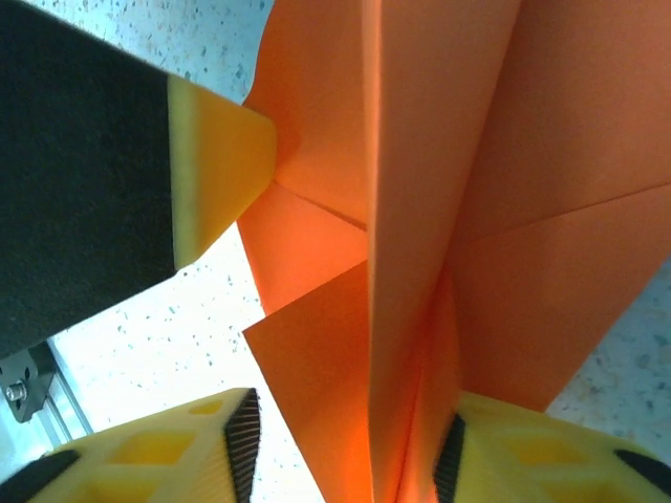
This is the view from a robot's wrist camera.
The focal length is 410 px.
Query: What's the camera depth reading for pixel (345, 52)?
a) 5.3cm b) 20.2cm c) 10.3cm d) 39.4cm
Result: c
Query: Measure the straight-line distance from pixel (235, 238) to pixel (467, 266).
a) 8.4cm b) 4.4cm c) 15.9cm
Result: a
Query: For this image, is the camera closer to pixel (467, 266) or not, when compared with pixel (235, 238)?
a) Yes b) No
Result: a
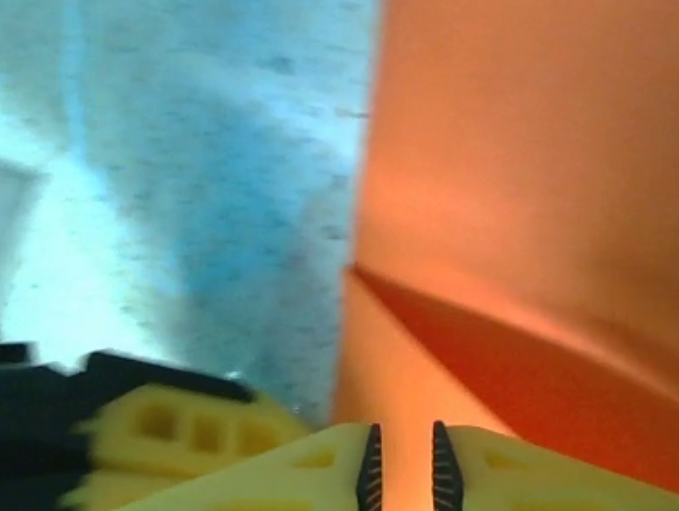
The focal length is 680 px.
Query: What's the camera depth reading for pixel (260, 300)?
a) 9.7cm b) 17.6cm
Result: b
Query: Measure the straight-line distance from pixel (281, 281) to pixel (652, 209).
a) 20.4cm b) 9.5cm
Result: b
Query: For this image, is the camera closer to pixel (18, 148) or not, when compared with pixel (260, 155)?
a) No b) Yes
Result: a
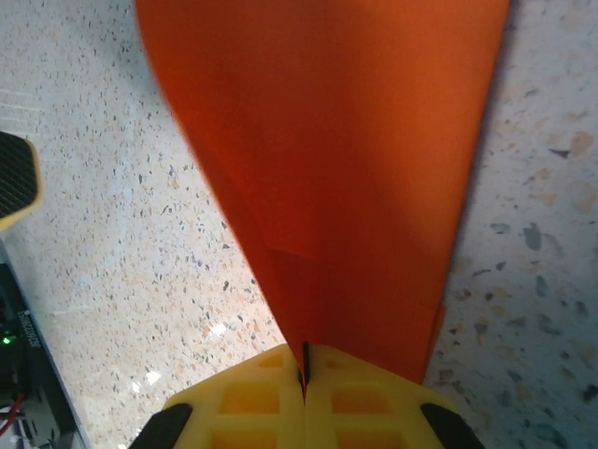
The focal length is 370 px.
Query: What's the camera depth reading for pixel (306, 326)?
a) 6.9cm b) 4.9cm c) 13.8cm d) 9.7cm
Result: d
Query: Measure the straight-line distance from pixel (294, 238) to pixel (394, 301).
a) 1.9cm b) 3.1cm
Result: b
Query: For this image, is the camera closer to pixel (294, 238) or not, when compared with pixel (11, 272)?
a) Yes b) No
Result: a
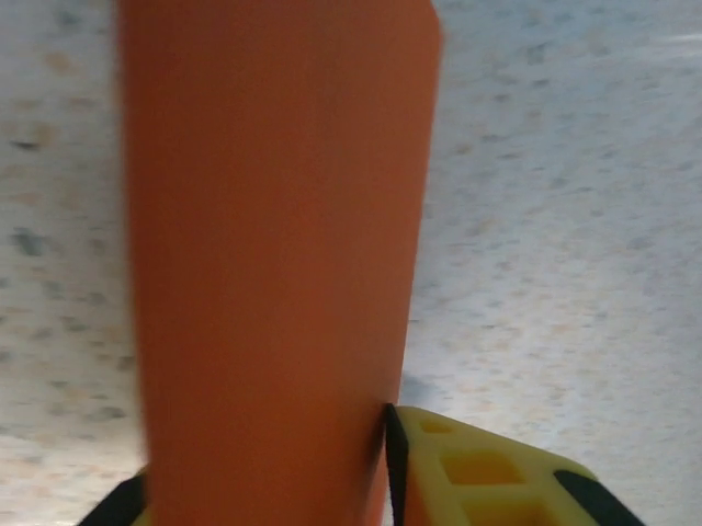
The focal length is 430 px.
Query: What's the camera depth reading for pixel (167, 481)?
a) 5.9cm b) 10.3cm
Result: a
Query: Measure the straight-line distance from pixel (426, 347) to pixel (135, 68).
a) 22.0cm b) 10.1cm c) 48.0cm
Result: b
Query: For this image, is the camera closer to pixel (598, 406) or not, when compared with pixel (31, 412)?
a) No b) Yes
Result: a
